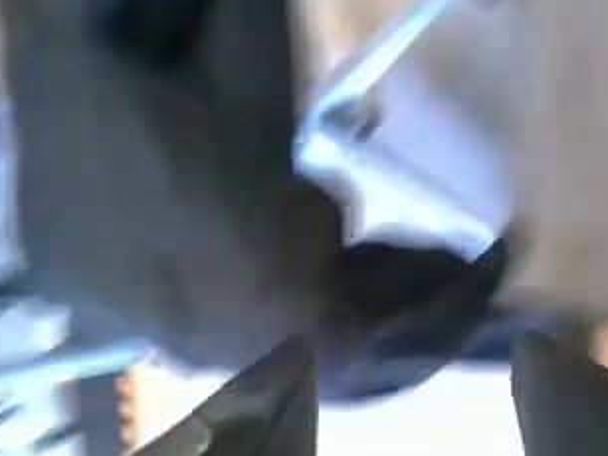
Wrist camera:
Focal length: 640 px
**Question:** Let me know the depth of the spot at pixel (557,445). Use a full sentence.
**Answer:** The estimated depth of the spot at pixel (557,445) from the camera is 0.082 m.

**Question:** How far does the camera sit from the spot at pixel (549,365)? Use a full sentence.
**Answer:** From where the picture was taken, the spot at pixel (549,365) is about 0.085 m away.

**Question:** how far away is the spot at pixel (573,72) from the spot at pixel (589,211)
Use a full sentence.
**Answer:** Measured point to point, the spot at pixel (589,211) and the spot at pixel (573,72) are 0.037 m apart.

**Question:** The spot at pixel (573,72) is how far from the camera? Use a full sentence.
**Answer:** Seen from the camera, the spot at pixel (573,72) lies at a depth of 0.166 m.

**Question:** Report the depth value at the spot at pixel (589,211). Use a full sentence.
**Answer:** The z-distance from the camera to the spot at pixel (589,211) is 0.166 m.

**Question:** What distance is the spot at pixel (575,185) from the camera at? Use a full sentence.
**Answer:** Along the camera's viewing axis, the spot at pixel (575,185) is 0.169 m out.

